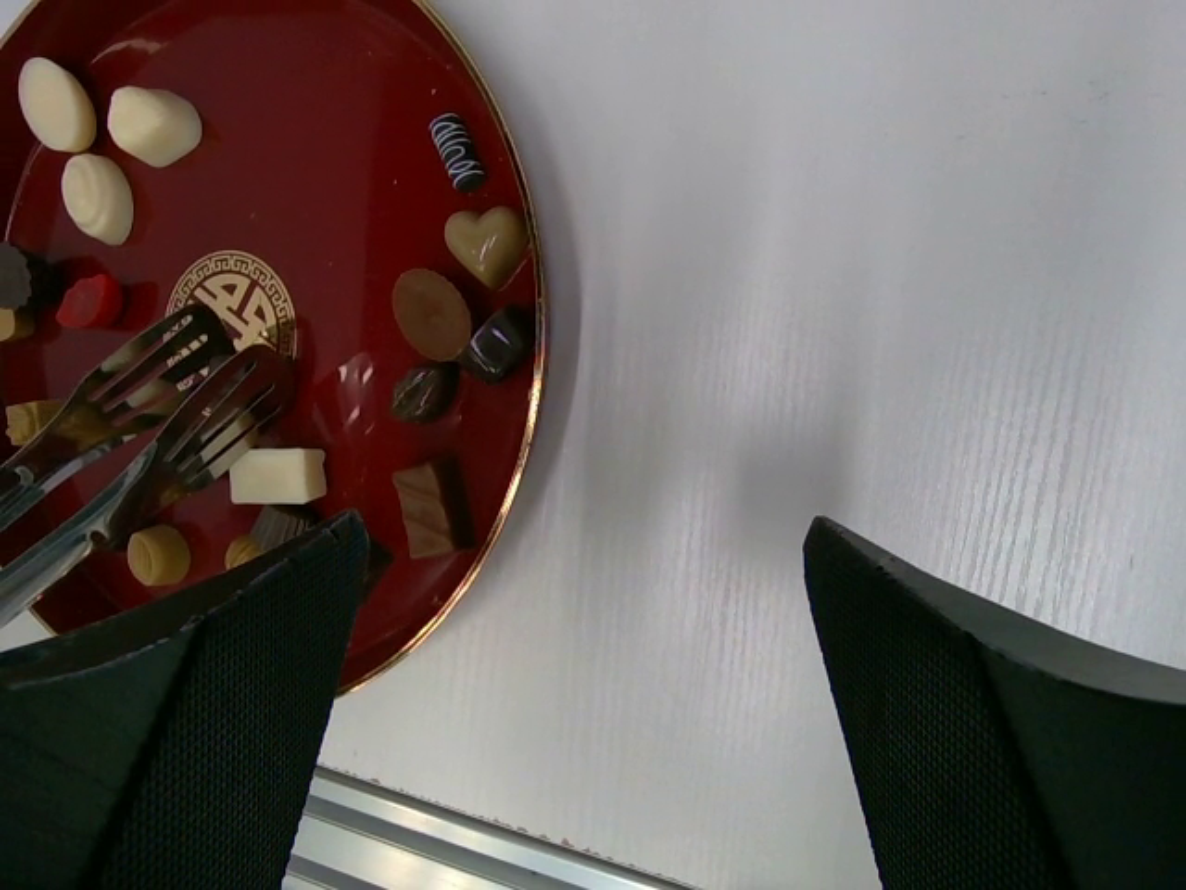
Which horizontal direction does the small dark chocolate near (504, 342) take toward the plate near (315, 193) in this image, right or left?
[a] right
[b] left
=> b
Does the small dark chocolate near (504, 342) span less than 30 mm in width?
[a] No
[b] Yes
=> b
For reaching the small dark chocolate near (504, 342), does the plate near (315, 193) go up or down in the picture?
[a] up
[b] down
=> b
